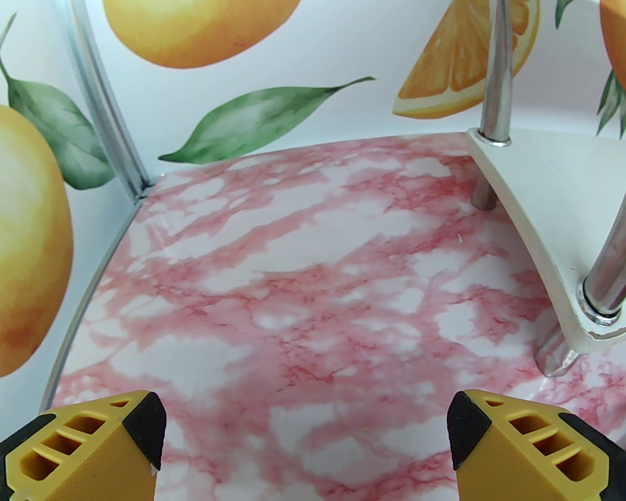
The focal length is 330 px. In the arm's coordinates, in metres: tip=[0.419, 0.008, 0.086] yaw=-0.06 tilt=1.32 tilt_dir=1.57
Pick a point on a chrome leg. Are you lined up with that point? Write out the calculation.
Chrome leg: at (494, 129)
Going straight down, the gripper lands at: (321, 457)
Error right in the picture ≈ 0.155 m
Error up in the picture ≈ 0.169 m
Picture right, in the arm's axes = (cos(yaw), sin(yaw)) = (cos(-0.06), sin(-0.06)) = (0.998, -0.060)
Picture up, in the arm's axes = (-sin(yaw), cos(yaw)) = (0.060, 0.998)
Move = error right × picture right + error up × picture up = 0.155 × (0.998, -0.060) + 0.169 × (0.060, 0.998) = (0.165, 0.159) m
Target = tip + move = (0.419, 0.008) + (0.165, 0.159) = (0.584, 0.167) m
Distance to move = √(0.165² + 0.159²) = 0.229 m
Lined up (within 0.02 m)? 0.229 ≥ 0.02, so no
